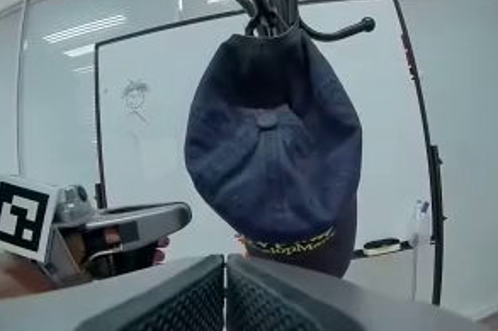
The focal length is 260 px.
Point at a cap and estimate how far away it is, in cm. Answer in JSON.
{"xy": [274, 136], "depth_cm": 19.2}
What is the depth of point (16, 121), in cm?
130.7
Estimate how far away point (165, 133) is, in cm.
87.9
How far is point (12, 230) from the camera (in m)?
0.174
